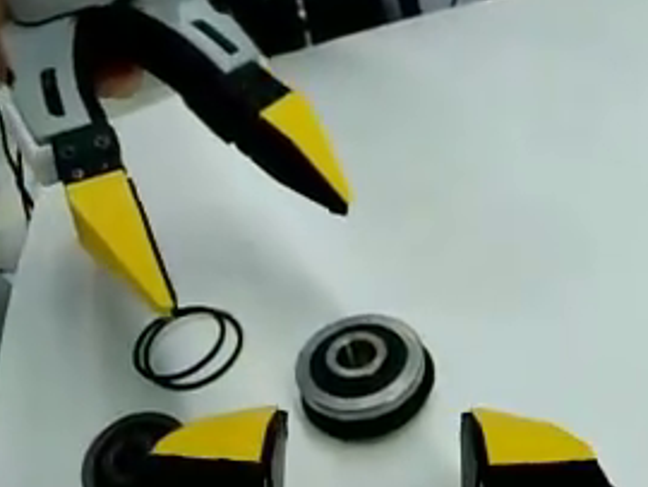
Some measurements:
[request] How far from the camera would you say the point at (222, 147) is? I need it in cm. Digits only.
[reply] 37.6
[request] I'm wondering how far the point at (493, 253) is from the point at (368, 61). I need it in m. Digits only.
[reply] 0.333
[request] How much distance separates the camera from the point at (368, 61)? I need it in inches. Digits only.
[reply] 19.1
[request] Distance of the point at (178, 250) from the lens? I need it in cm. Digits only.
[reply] 27.2
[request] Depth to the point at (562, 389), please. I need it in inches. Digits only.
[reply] 5.9
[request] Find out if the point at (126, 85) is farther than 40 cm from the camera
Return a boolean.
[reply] false
